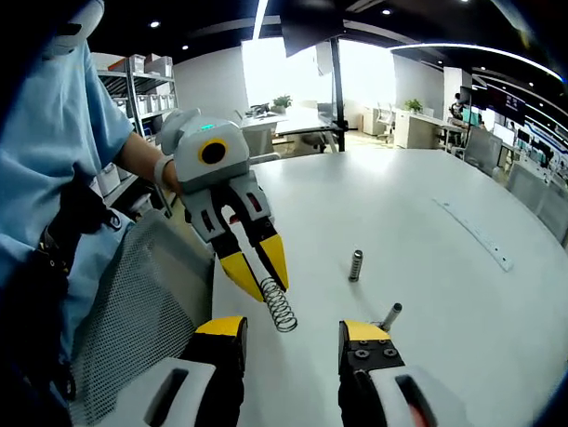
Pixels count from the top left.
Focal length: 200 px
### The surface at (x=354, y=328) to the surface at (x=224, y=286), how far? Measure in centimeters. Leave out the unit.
26.0

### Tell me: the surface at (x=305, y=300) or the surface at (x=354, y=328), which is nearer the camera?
surface at (x=354, y=328)

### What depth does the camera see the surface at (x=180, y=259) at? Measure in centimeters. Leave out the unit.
31.0

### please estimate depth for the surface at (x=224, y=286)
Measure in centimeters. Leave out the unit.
30.1

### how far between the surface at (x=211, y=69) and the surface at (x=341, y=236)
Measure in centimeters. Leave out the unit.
461.5

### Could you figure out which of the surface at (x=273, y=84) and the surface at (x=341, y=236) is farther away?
surface at (x=273, y=84)

